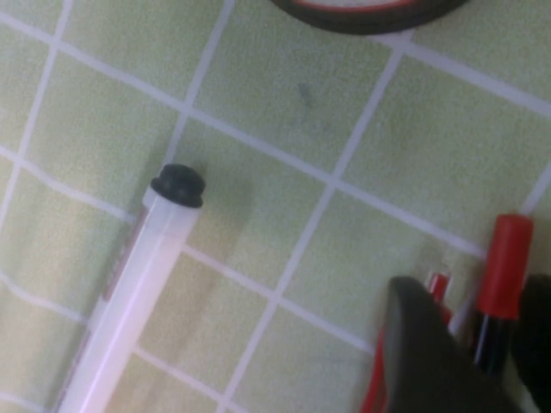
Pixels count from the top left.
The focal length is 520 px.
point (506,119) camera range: 138mm
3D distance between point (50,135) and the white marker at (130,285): 57mm
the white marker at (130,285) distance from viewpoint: 156mm
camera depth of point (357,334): 157mm
